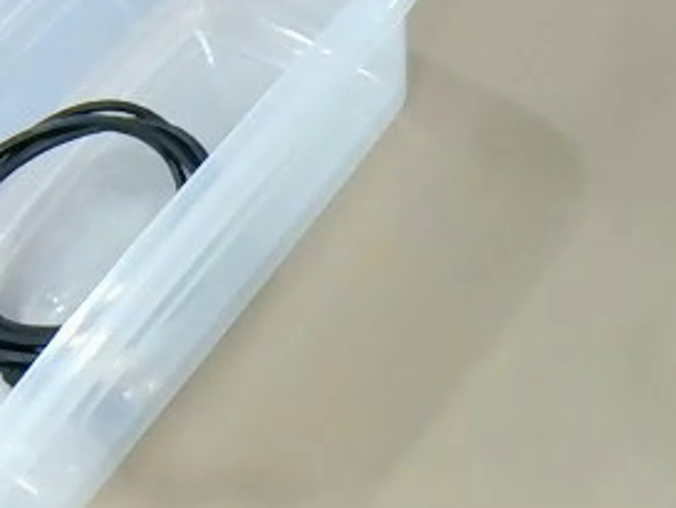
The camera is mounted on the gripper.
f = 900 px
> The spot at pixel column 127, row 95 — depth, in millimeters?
Roughly 515 millimeters.
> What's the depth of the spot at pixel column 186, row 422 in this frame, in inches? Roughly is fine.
Roughly 16 inches.
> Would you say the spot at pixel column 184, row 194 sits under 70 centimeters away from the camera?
Yes.
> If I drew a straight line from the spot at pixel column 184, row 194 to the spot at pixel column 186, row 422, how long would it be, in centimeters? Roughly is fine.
Roughly 13 centimeters.
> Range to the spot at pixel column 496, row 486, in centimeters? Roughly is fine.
Roughly 37 centimeters.
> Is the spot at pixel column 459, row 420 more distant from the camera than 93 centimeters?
No.
